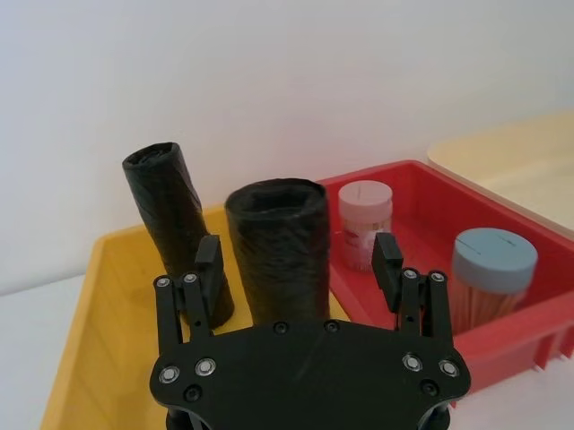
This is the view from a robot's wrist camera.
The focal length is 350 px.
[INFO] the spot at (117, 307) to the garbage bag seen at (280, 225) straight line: 24.1cm
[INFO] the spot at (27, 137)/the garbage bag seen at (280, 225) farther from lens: The spot at (27, 137)
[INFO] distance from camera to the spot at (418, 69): 43.9cm
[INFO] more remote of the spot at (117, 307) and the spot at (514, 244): The spot at (117, 307)
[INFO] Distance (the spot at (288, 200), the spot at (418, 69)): 35.2cm
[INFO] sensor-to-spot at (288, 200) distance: 17.7cm
